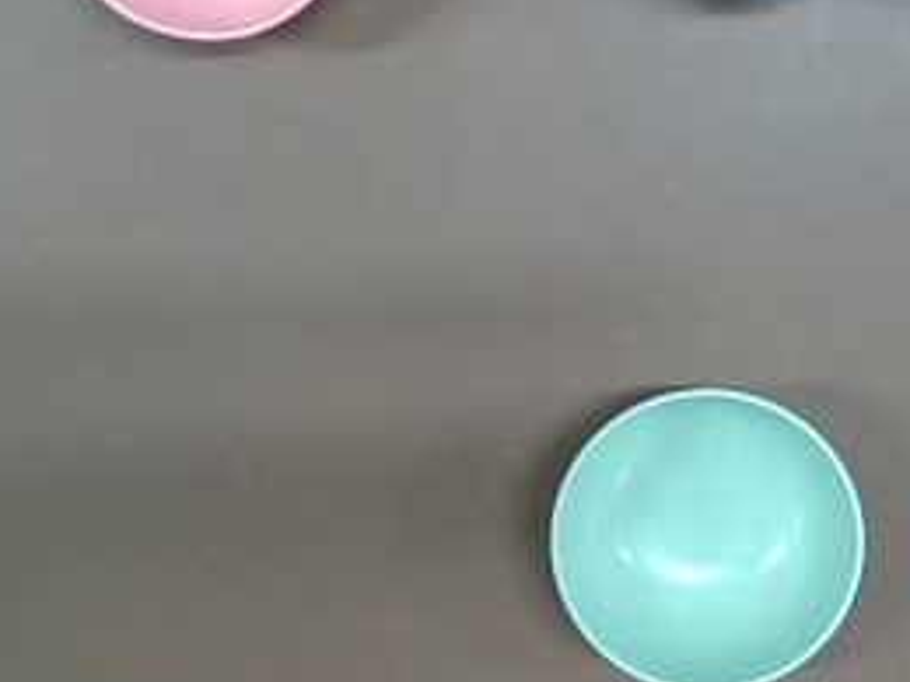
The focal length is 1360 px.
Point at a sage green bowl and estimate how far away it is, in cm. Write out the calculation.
Position in the image: (708, 540)
Edge pixels: (551, 542), (862, 542)
Size in the image = 862 − 551 = 311 px
Real size ≈ 13.8 cm
Depth = focal length × real size / size in the image = 1360 × 13.8 / 311 = 60.3 cm
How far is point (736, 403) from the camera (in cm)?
61.3
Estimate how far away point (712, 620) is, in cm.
61.7
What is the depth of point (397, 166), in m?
0.625
